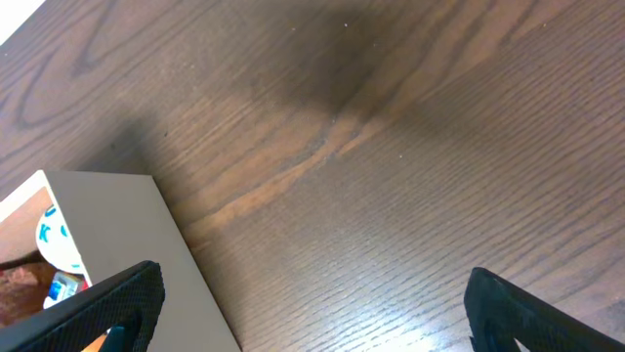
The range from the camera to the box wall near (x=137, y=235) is 25.1 centimetres.
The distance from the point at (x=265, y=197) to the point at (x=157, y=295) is 17.9 centimetres.
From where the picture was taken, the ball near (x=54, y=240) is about 22.1 centimetres away.
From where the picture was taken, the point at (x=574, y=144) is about 21.4 centimetres away.
